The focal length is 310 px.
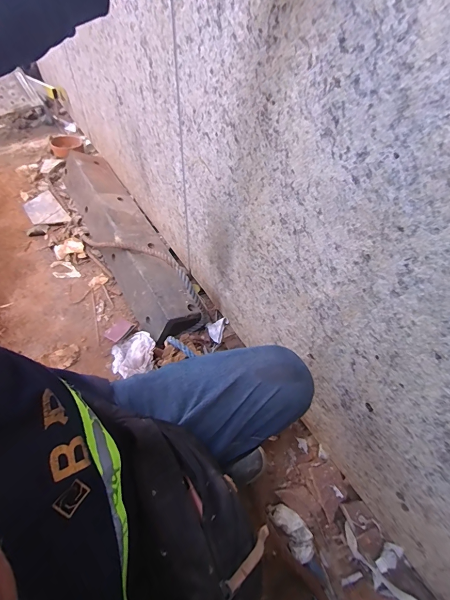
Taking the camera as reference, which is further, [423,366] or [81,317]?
[81,317]

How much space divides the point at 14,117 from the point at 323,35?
87.51 inches

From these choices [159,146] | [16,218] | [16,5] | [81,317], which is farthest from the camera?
[16,218]

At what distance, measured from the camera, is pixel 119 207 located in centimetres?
119.8

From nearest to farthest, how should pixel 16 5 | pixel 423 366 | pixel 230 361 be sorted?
1. pixel 16 5
2. pixel 423 366
3. pixel 230 361

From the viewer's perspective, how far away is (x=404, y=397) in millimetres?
443

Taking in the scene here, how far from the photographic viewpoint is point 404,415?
0.46 meters

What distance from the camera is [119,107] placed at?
3.229 feet

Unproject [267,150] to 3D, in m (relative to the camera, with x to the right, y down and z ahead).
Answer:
(0.066, -0.234, 0.480)

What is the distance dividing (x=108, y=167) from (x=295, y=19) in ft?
4.05

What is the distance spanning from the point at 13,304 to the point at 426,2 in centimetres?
122.2

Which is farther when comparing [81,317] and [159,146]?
[81,317]

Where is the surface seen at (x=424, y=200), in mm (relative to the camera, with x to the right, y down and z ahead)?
(201, -100, 310)

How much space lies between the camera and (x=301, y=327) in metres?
0.60

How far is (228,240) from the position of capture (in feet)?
2.36

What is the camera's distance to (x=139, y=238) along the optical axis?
1096mm

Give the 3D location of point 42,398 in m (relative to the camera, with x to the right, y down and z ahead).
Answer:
(-0.132, 0.071, 0.222)

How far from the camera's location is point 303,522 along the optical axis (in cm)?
67.8

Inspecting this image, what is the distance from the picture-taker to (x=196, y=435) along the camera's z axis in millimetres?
465

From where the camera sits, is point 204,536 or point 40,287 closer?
point 204,536

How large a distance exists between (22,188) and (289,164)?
5.005 ft

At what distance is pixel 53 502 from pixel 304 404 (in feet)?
1.15

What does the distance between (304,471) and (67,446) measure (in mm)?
670
